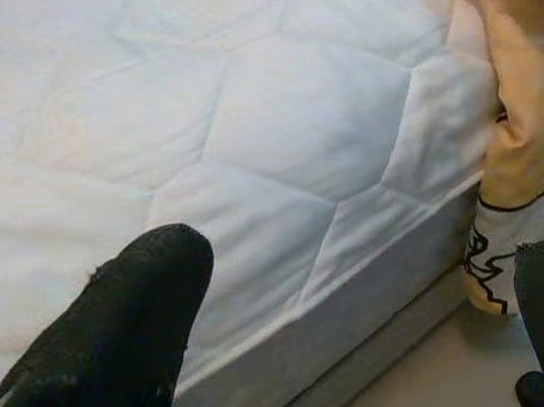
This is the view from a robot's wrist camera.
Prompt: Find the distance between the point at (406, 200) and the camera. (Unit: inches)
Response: 13.7

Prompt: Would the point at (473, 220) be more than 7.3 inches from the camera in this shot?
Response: yes

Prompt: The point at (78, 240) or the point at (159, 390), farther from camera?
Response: point at (78, 240)

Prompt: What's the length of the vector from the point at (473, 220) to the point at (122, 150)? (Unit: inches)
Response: 11.7

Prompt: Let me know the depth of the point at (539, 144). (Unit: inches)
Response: 13.3

